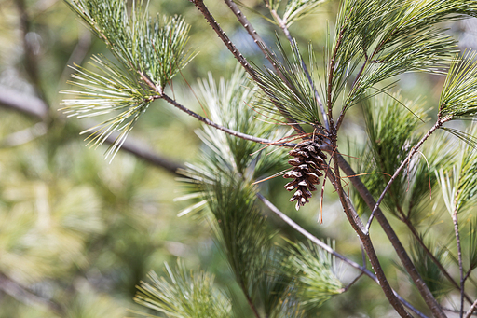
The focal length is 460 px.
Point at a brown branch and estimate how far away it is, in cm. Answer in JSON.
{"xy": [222, 127], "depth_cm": 76.9}
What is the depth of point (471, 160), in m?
0.825
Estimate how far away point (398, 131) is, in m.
0.920
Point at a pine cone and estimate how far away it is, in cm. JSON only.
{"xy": [305, 171], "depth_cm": 65.7}
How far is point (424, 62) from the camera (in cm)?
71.8
